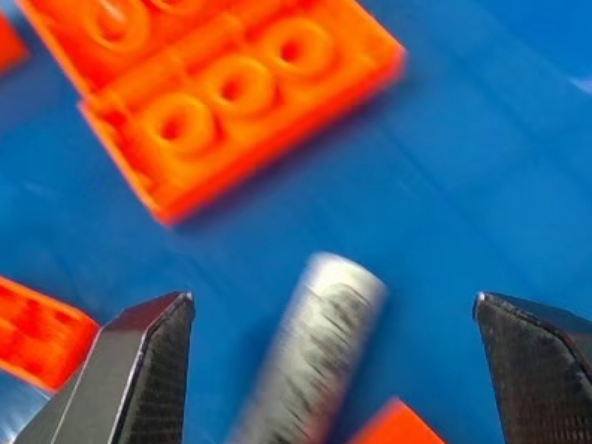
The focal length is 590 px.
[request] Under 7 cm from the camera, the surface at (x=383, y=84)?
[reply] Nope.
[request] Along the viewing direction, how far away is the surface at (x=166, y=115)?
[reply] 13.2 cm.
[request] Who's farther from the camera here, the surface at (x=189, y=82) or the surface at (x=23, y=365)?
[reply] The surface at (x=189, y=82).
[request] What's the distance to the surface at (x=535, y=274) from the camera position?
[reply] 12.6 cm.
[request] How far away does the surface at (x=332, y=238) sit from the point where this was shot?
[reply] 13.2 cm.
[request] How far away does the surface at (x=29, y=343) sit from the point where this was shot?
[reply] 11.8 cm.
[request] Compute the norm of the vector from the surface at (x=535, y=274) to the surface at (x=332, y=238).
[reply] 4.3 cm.
